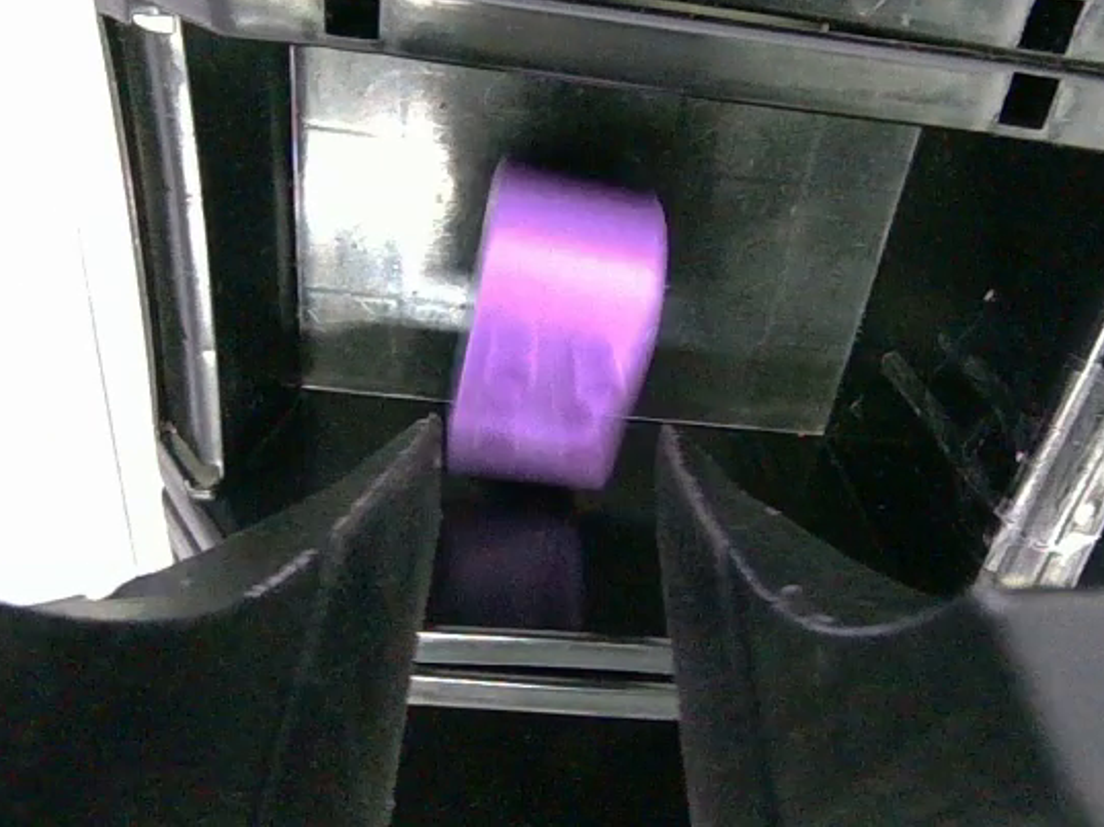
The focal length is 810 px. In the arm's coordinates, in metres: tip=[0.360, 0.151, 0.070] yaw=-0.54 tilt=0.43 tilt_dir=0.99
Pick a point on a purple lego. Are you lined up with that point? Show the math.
Purple lego: pixel (557, 323)
Spot straight below the gripper: (547, 399)
Gap right in the picture ≈ 0.001 m
Gap up in the picture ≈ 0.017 m
Picture right, in the arm's axes = (cos(yaw), sin(yaw)) = (cos(-0.54), sin(-0.54)) = (0.858, -0.514)
Picture up, in the arm's axes = (-sin(yaw), cos(yaw)) = (0.514, 0.858)
Move = gap right × picture right + gap up × picture up = 0.001 × (0.858, -0.514) + 0.017 × (0.514, 0.858) = (0.010, 0.014) m
New position = tip + move = (0.360, 0.151) + (0.010, 0.014) = (0.370, 0.165) m
Length of the move = √(0.010² + 0.014²) = 0.017 m
Lined up (within 0.02 m)? 0.017 < 0.02, so yes
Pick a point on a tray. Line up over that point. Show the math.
Tray: pixel (602, 17)
Spot straight below the gripper: (547, 399)
Gap right in the picture ≈ 0.008 m
Gap up in the picture ≈ 0.074 m
Picture right, in the arm's axes = (cos(yaw), sin(yaw)) = (cos(-0.54), sin(-0.54)) = (0.858, -0.514)
Picture up, in the arm's axes = (-sin(yaw), cos(yaw)) = (0.514, 0.858)
Move = gap right × picture right + gap up × picture up = 0.008 × (0.858, -0.514) + 0.074 × (0.514, 0.858) = (0.045, 0.059) m
New position = tip + move = (0.360, 0.151) + (0.045, 0.059) = (0.405, 0.210) m
Length of the move = √(0.045² + 0.059²) = 0.074 m
Already lined up (within 0.02 m)? 0.074 ≥ 0.02, so no
